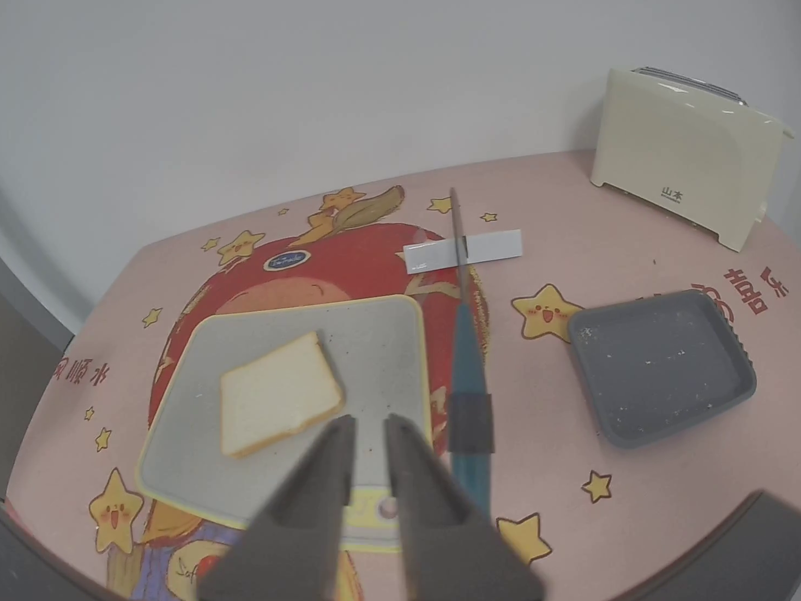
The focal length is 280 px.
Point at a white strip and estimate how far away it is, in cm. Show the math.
Pixel: (497, 247)
Opposite edges: (404, 260), (522, 241)
Span in the image = sqrt((522 - 404)^2 + (260 - 241)^2) = 120 px
True span: about 11.7 cm
Distance = focal length * true span / span in the image = 280 * 11.7 / 120 = 27.3 cm
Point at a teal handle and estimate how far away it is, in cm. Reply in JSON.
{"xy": [469, 367], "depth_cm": 14.3}
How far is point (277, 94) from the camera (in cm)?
36.3
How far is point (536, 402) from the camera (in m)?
0.166
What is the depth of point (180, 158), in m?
0.423
